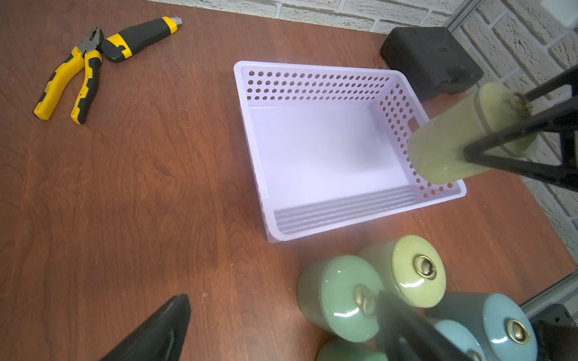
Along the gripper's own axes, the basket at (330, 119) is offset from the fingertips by 9.3 cm right, 1.1 cm up and 36.7 cm forward.
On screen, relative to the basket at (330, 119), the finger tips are lower.
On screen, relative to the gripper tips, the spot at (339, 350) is lower.
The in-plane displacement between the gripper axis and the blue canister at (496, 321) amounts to 25.9 cm right and 16.3 cm down.
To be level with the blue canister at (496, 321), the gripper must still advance 8.7 cm.
